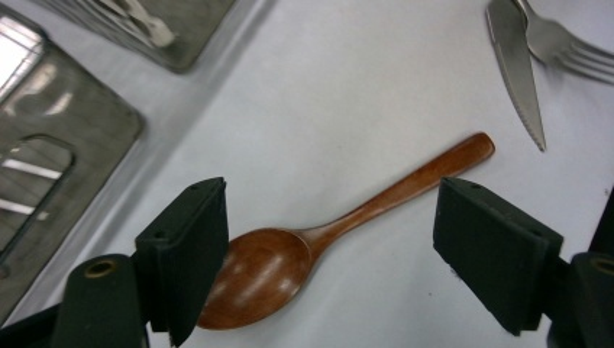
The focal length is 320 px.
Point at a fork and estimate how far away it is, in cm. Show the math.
Location: (561, 50)
Edges: (551, 64), (569, 34)
Span in the image = √((569 - 551)² + (64 - 34)²) = 35 px
Physical span ≈ 2.1 cm
Distance = focal length · physical span / span in the image = 320 · 2.1 / 35 = 19.2 cm
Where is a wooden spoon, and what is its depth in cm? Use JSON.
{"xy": [274, 254], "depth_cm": 15.8}
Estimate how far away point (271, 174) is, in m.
0.181
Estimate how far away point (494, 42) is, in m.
0.193
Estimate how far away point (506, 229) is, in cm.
7.1
